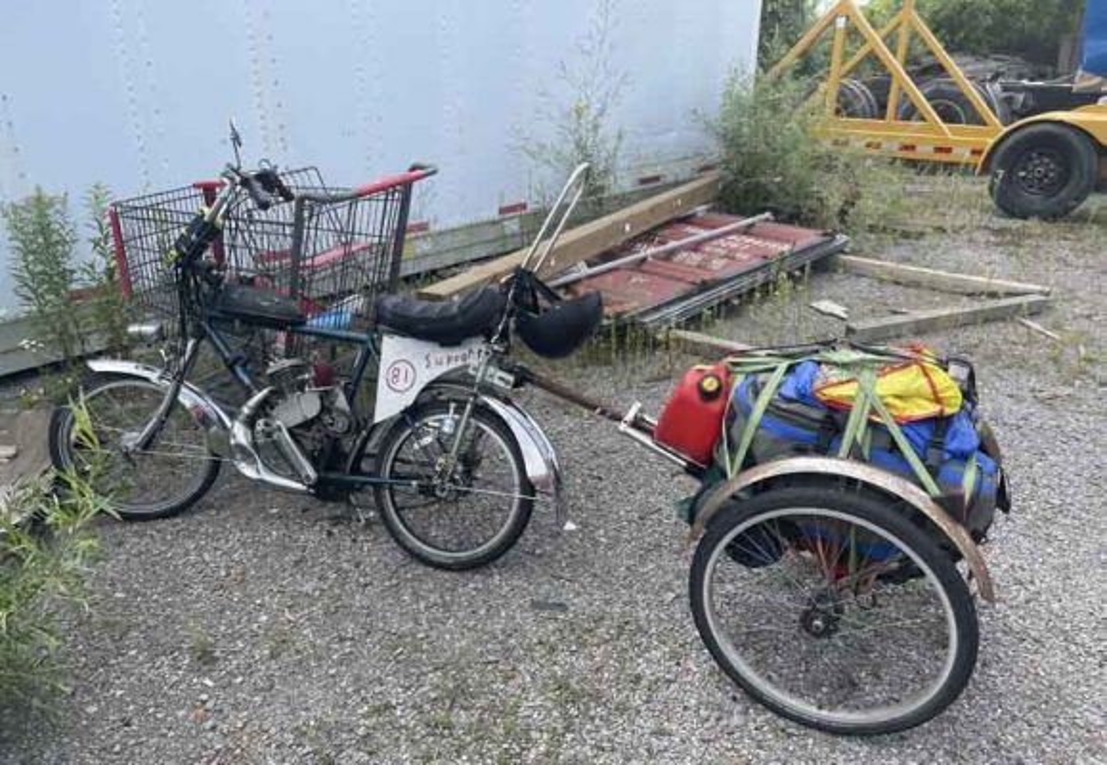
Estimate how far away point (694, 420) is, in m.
2.527
